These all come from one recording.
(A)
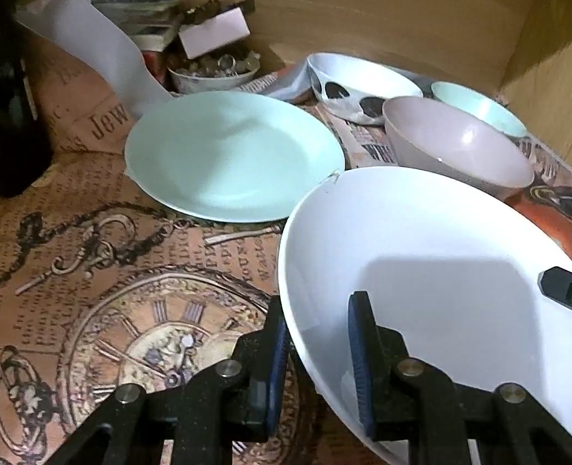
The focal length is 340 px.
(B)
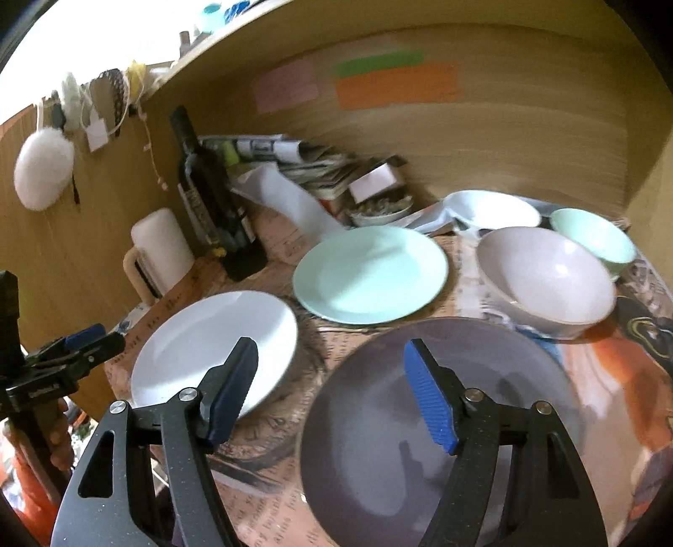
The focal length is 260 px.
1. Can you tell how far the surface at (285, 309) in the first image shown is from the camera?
around 11.1 cm
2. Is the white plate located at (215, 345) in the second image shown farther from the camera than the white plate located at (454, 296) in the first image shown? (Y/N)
Y
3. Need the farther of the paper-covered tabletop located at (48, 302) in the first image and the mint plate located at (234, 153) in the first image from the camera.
the mint plate
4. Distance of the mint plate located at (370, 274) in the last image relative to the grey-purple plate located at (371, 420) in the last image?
around 18.8 cm
